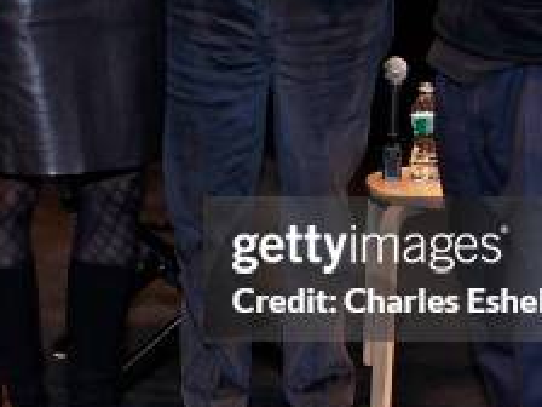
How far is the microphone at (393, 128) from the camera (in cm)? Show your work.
Edges: (396, 55), (394, 181)
Real size across the line of sight ≈ 22.9 cm
Size in pixels = √((396 − 394)² + (181 − 55)²) = 126 px
Focal length ≈ 1420 px
Depth = focal length × real size ÷ size in pixels = 1420 × 22.9 ÷ 126 = 258.1 cm
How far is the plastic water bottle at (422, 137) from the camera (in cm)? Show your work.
Edges: (421, 82), (427, 180)
Real size across the line of sight ≈ 18.6 cm
Size in pixels = √((427 − 421)² + (180 − 82)²) = 98 px
Depth = focal length × real size ÷ size in pixels = 1420 × 18.6 ÷ 98 = 269.5 cm
